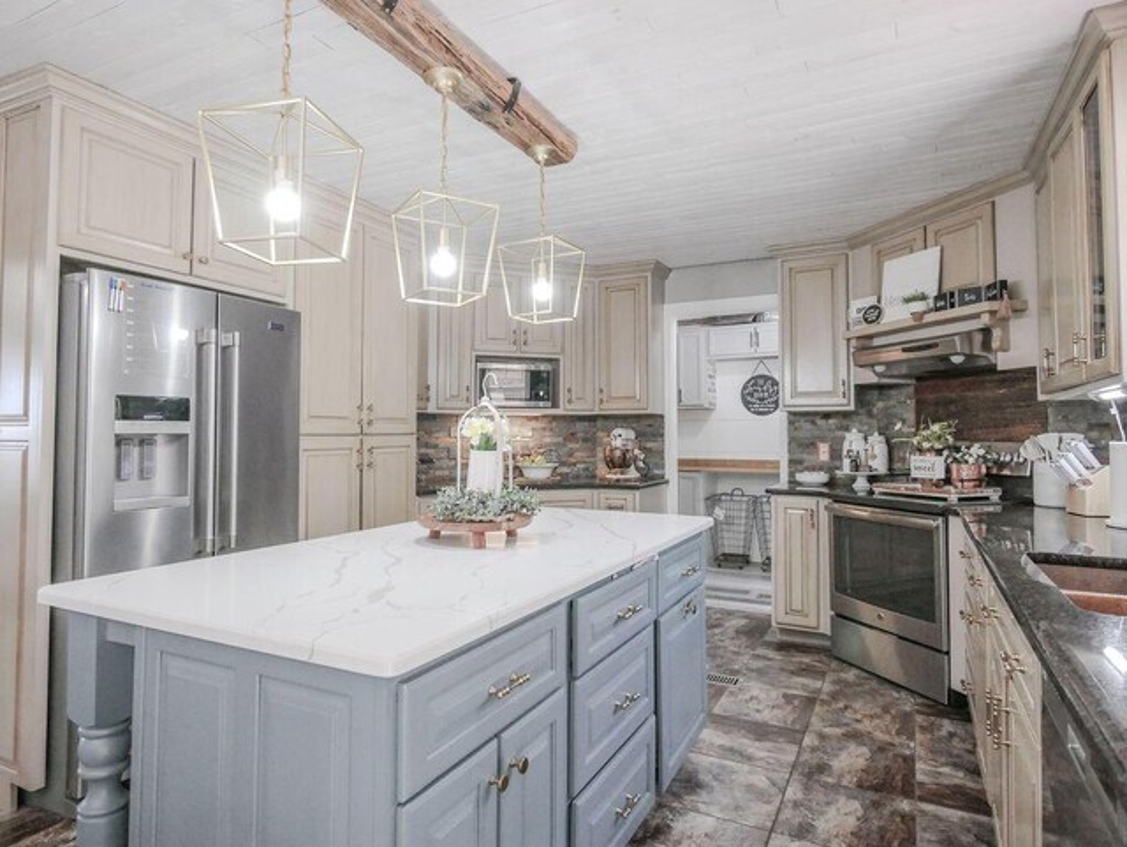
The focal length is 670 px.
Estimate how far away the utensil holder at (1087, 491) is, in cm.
252.7
